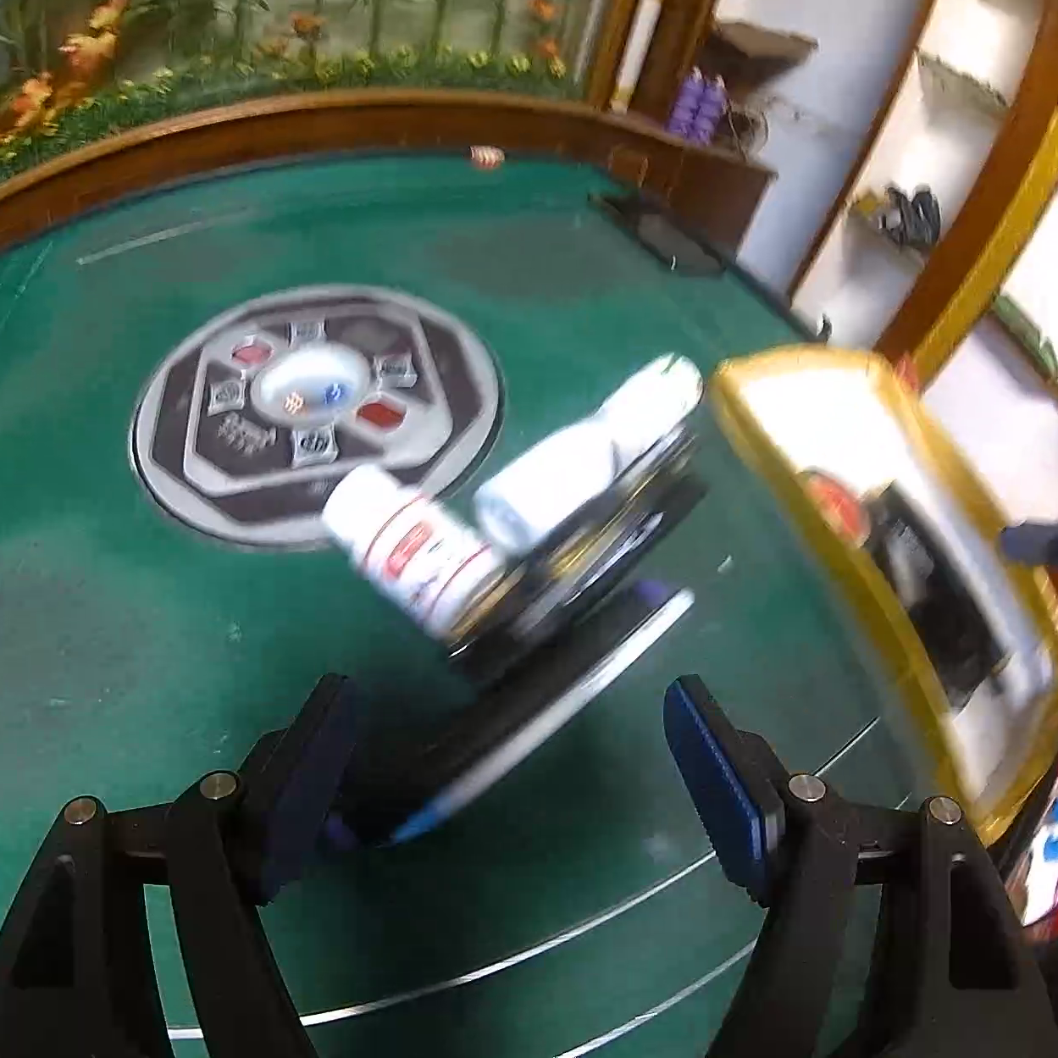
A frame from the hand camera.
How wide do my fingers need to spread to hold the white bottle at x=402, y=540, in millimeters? 34 millimeters
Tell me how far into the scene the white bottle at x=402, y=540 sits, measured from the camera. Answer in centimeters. 16.1 centimeters
